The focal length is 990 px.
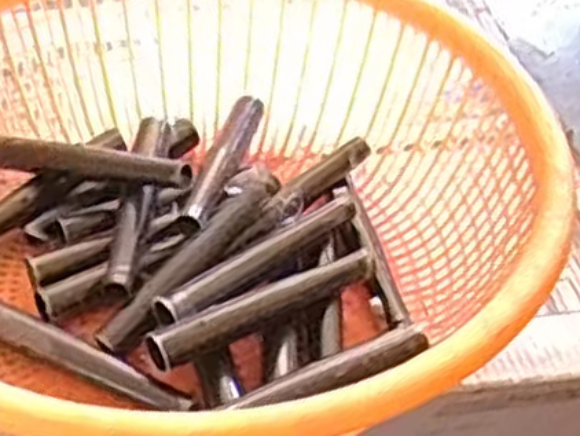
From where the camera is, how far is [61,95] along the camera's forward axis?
27.23 inches

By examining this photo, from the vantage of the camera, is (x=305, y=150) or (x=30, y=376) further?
(x=305, y=150)

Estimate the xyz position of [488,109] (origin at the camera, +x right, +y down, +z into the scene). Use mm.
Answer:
(123, -67, 623)

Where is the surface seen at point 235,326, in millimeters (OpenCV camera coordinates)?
(-31, 61, 552)

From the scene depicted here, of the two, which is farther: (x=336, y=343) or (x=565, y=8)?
(x=565, y=8)

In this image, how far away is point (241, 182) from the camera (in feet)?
1.984

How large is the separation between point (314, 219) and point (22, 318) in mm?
187

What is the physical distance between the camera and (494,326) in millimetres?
446

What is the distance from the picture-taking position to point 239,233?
1.977ft

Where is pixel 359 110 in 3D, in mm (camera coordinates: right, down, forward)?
(48, -75, 695)

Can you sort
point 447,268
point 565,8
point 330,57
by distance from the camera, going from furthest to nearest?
point 565,8 > point 330,57 > point 447,268

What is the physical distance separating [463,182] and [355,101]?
0.108 metres

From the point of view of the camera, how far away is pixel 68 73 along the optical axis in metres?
0.689

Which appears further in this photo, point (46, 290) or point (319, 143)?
point (319, 143)

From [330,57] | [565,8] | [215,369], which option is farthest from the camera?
[565,8]

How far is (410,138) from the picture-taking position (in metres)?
0.681

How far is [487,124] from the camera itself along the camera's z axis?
0.624m

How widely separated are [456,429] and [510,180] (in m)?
0.152

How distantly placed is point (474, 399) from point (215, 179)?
21.2 cm

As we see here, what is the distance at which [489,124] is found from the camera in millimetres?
622

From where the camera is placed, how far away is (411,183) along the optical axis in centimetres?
67.2

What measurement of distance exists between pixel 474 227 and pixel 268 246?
5.02 inches

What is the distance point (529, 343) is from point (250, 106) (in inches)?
10.09
